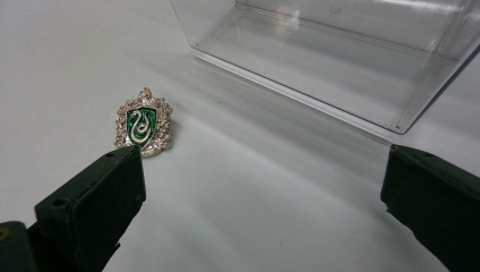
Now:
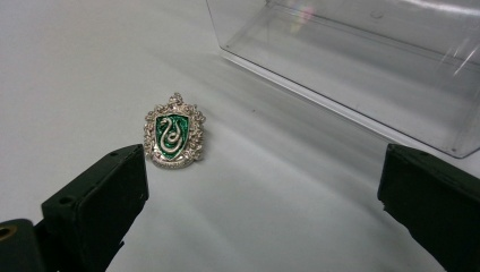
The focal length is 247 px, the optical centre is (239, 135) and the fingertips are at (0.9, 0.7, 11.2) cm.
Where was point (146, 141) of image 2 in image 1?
[118, 133]
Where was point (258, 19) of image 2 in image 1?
[227, 19]
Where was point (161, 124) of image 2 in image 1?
[131, 116]
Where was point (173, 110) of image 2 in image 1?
[143, 103]
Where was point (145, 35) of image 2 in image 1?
[122, 39]
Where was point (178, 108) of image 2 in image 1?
[147, 102]
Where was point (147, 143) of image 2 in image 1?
[119, 135]
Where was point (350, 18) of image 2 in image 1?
[312, 14]
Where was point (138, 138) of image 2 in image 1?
[112, 132]
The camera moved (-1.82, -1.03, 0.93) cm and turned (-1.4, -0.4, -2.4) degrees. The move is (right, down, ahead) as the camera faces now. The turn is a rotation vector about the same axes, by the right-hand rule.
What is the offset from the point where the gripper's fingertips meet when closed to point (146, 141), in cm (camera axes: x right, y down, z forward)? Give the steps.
Same point in image 1: (118, 133)
Lens distortion: small
Without the rotation = (118, 133) rotated by (1.4, 0.4, 2.4) degrees = (120, 122)
Parallax in x = 120 - 146 = -26 px
Pixels from centre = 120 - 239 = -119 px
Depth = (focal length * move right - pixels from centre * move ahead) / parallax = (247 * (-1.82) - (-119) * 0.93) / (-26) = (-449.54 - (-110.67)) / (-26) = -338.87 / (-26) = 13.0 cm
Right of the camera = (x - centre x) * depth / focal length = (146 - 239) * 13.0 / 247 = -4.9 cm
Down from the camera = (y - centre y) * depth / focal length = (141 - 135) * 13.0 / 247 = 0.3 cm
Offset = (right, down, depth) - fingertips = (-4.9, 0.3, 13.0) - (0.9, 0.7, 11.2) = (-5.8, -0.4, 1.8) cm
Between the fingers? no
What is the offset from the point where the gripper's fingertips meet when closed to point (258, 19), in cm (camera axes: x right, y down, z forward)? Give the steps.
Same point in image 1: (227, 19)
Lens distortion: small
Without the rotation = (227, 19) rotated by (1.4, 0.4, 2.4) degrees = (234, 11)
Parallax in x = 234 - 258 = -24 px
Pixels from centre = 234 - 239 = -5 px
Depth = (focal length * move right - pixels from centre * move ahead) / parallax = (247 * (-1.82) - (-5) * 0.93) / (-24) = (-449.54 - (-4.65)) / (-24) = -444.89 / (-24) = 18.5 cm
Right of the camera = (x - centre x) * depth / focal length = (258 - 239) * 18.5 / 247 = 1.4 cm
Down from the camera = (y - centre y) * depth / focal length = (19 - 135) * 18.5 / 247 = -8.7 cm
Offset = (right, down, depth) - fingertips = (1.4, -8.7, 18.5) - (0.9, 0.7, 11.2) = (0.5, -9.4, 7.3) cm
Between the fingers? no
